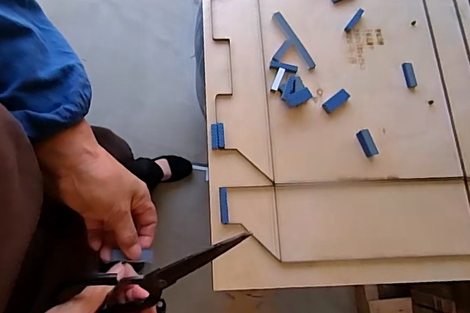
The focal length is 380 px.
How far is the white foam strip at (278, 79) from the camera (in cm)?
55.9
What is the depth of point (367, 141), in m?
0.520
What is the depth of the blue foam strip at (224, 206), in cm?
50.4
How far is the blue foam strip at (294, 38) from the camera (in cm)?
57.6
